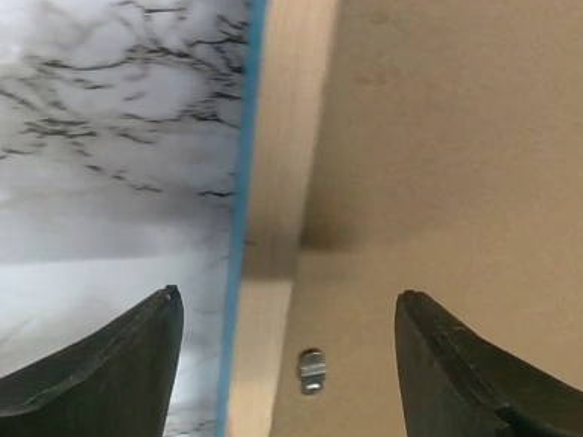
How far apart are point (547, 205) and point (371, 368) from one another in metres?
0.08

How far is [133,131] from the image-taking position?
144 mm

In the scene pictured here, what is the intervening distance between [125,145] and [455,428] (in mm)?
101

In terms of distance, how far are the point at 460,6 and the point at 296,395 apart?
13.0cm

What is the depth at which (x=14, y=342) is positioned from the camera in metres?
0.17

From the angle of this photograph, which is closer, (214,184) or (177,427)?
(214,184)

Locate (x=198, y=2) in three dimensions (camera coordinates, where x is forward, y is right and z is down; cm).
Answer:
(13.0, -2.0, -4.7)

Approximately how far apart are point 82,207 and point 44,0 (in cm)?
5.1

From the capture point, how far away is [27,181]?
0.481 feet

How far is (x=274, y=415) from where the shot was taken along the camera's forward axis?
19.9 cm

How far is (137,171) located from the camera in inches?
5.92

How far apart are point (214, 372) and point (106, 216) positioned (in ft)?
0.23

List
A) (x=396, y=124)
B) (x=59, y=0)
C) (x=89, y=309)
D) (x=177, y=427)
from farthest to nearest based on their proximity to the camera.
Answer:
(x=177, y=427) > (x=89, y=309) > (x=396, y=124) > (x=59, y=0)

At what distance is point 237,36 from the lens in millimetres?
136

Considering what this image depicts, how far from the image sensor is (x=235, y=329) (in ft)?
0.53

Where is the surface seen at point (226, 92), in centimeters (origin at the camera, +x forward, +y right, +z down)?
(14.3, -1.5, -3.0)

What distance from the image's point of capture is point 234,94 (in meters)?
0.14

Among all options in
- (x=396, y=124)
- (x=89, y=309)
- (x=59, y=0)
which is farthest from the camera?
(x=89, y=309)

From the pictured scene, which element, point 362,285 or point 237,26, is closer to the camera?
point 237,26

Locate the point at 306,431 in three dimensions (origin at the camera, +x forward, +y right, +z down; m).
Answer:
(0.208, 0.005, 0.076)

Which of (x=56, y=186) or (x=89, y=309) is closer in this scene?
(x=56, y=186)

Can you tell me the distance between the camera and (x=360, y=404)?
20.5 centimetres

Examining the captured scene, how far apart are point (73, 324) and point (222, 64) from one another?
90 mm
